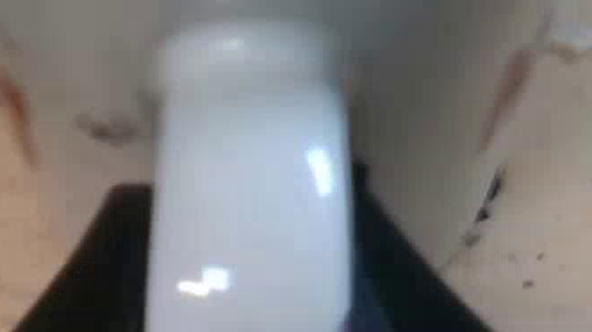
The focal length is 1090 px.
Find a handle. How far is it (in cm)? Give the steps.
Pixel: (250, 238)
Opposite edges: (152, 221), (350, 221)
Apparent size = 350 - 152 = 198 px
Real size ~ 1.6 cm
Depth = focal length * real size / apparent size = 1090 * 1.6 / 198 = 8.8 cm
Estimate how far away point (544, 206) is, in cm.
18.0
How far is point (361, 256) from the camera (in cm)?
8.8
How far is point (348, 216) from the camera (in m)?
0.090
